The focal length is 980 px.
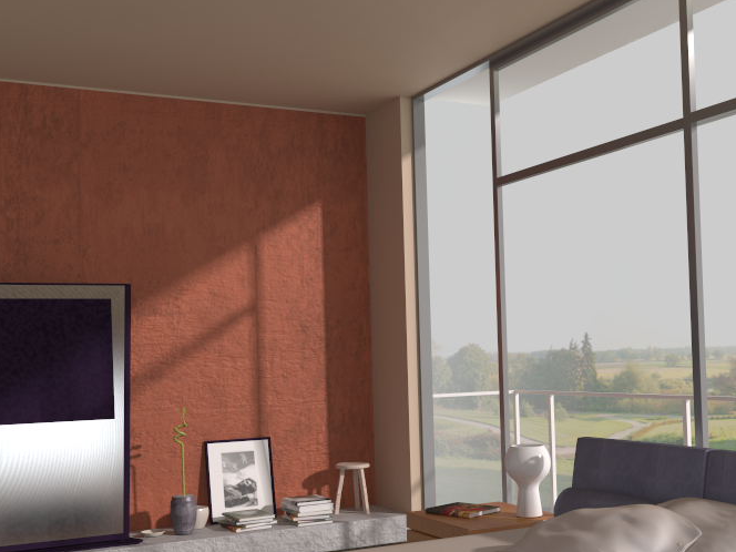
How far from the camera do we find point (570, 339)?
75.6 feet

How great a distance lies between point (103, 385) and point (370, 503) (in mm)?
2206

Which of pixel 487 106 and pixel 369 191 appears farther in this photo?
pixel 487 106

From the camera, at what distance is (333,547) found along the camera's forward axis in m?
6.39

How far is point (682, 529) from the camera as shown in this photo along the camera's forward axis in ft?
10.7

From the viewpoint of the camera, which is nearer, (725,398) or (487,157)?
(725,398)

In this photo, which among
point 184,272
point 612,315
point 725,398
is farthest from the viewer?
point 612,315

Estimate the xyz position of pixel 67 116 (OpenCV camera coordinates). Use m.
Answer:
(-1.92, -1.01, 6.52)

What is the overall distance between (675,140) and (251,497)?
60.8 ft

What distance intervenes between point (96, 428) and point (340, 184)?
2.49 metres

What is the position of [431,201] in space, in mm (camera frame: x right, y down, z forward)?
(1569, -1828, 24146)

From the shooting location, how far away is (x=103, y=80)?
6.43 meters

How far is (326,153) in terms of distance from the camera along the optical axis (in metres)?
7.25

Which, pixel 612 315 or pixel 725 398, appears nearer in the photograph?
pixel 725 398

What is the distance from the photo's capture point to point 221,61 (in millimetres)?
6057

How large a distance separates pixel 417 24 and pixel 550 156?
1856 centimetres

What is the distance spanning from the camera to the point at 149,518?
6496mm

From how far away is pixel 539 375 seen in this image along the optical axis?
23.2 metres

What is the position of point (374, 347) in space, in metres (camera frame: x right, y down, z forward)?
(0.05, 0.53, 7.23)

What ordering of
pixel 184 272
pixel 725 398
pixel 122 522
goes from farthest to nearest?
pixel 184 272, pixel 122 522, pixel 725 398

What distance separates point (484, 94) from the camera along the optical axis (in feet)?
22.6

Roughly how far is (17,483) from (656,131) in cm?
404

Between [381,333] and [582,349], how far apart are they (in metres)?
16.6
